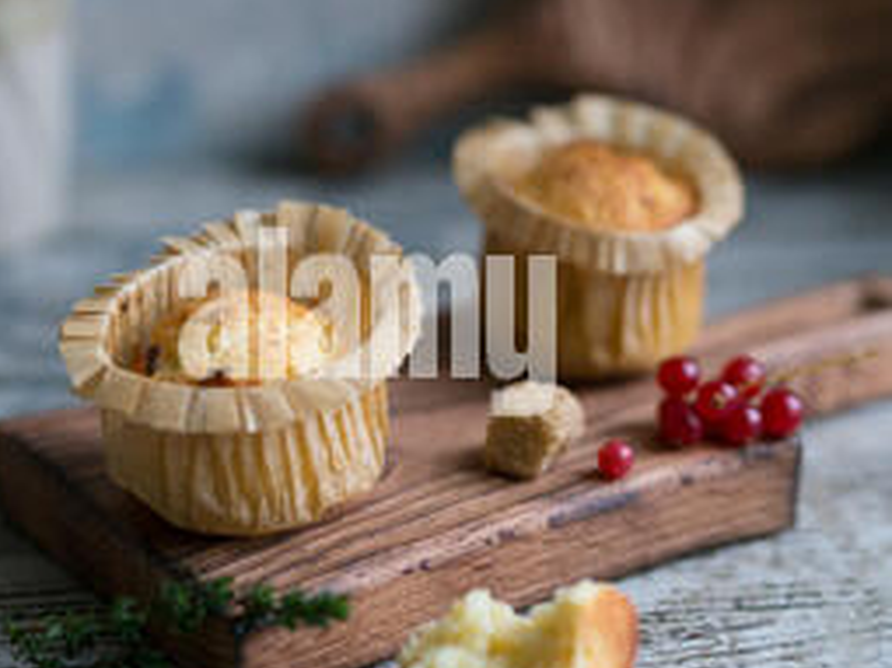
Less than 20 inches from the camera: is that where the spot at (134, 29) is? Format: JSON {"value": false}
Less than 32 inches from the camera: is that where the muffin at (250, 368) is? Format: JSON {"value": true}
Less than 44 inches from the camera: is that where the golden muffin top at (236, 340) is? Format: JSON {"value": true}
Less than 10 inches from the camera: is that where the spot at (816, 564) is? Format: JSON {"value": false}
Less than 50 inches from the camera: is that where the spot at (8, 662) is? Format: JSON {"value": true}
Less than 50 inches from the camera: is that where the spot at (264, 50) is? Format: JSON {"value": true}
